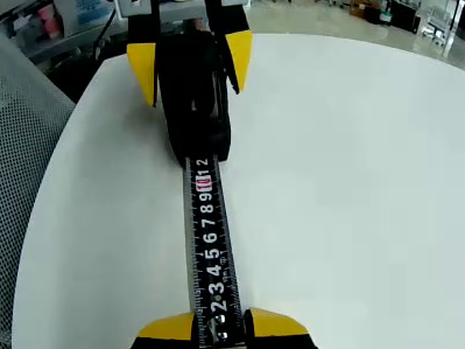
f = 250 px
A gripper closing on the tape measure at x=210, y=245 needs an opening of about 1 in.
